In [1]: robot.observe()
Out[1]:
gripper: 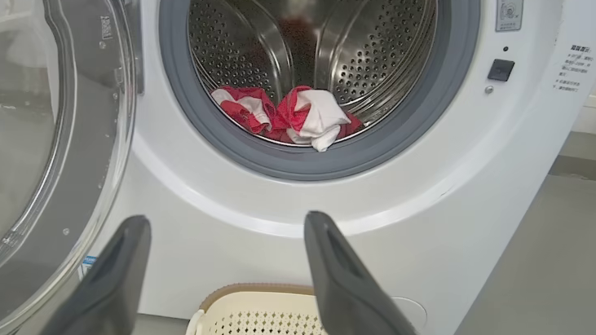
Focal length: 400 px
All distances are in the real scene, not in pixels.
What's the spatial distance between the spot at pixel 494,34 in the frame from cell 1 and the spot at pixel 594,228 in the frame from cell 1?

99.6 cm

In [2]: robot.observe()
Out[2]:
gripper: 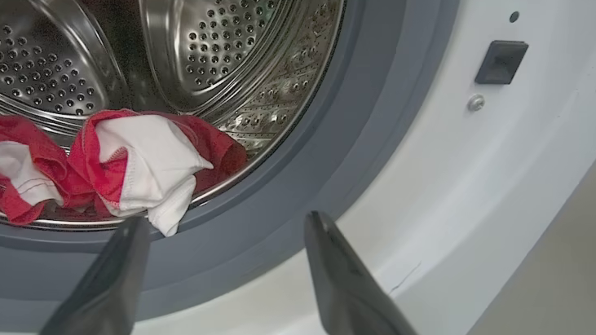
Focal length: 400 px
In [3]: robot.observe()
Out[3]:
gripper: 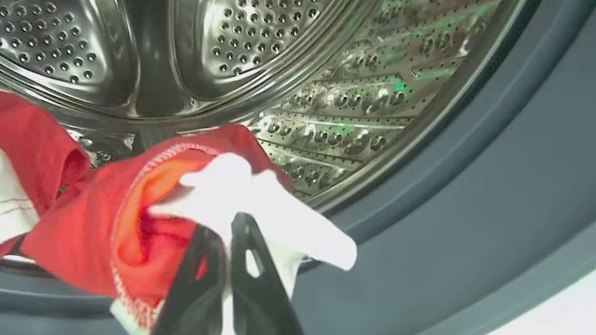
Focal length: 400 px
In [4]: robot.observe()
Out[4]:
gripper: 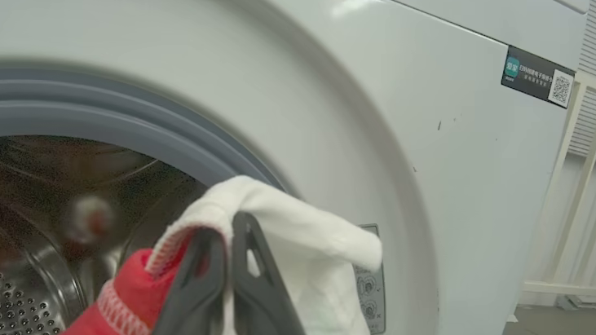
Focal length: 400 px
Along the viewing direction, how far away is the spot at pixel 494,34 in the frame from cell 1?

44.8 cm

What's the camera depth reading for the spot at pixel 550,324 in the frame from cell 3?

17.3 cm

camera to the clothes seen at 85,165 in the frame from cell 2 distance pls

26.2 cm

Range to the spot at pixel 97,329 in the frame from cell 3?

16.7 cm

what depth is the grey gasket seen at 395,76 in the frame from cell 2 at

19.7 cm

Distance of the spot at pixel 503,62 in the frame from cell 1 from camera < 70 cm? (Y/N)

Y

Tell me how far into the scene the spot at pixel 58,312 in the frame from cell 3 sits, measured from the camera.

16.7 cm

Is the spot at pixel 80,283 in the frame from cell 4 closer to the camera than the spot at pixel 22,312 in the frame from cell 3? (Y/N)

N

